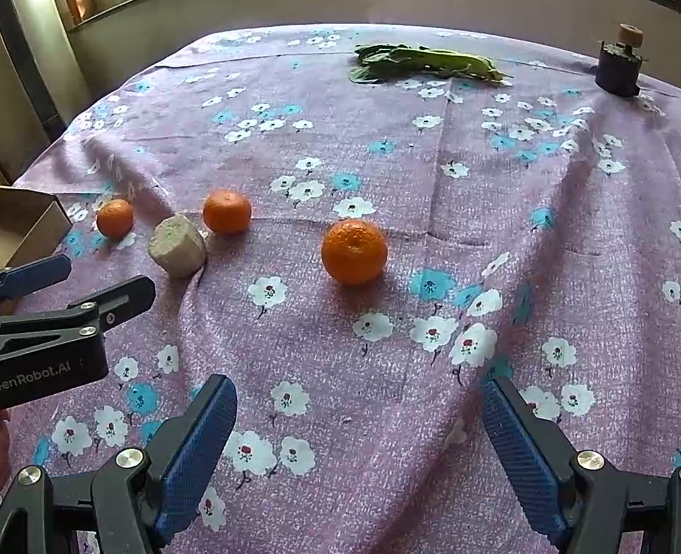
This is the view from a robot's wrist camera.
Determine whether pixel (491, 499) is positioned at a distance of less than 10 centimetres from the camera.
No.
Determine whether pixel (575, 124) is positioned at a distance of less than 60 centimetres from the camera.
Yes.
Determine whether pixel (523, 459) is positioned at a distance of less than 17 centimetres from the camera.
Yes.
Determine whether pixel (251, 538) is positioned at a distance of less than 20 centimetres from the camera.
Yes.
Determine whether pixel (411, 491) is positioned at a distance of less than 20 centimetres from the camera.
Yes.
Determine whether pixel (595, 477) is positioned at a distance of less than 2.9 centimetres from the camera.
No.
